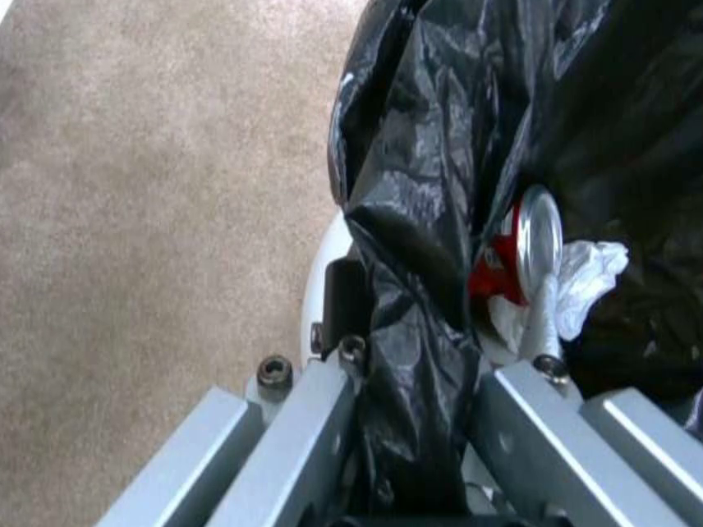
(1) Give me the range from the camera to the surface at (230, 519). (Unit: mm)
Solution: 65 millimetres
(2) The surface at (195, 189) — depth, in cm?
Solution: 47.0 centimetres
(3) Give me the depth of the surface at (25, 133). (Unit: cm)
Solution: 42.0 centimetres
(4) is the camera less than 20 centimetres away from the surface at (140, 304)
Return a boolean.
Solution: false
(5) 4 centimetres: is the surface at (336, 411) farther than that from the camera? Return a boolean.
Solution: true
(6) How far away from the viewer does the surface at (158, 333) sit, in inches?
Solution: 16.1 inches
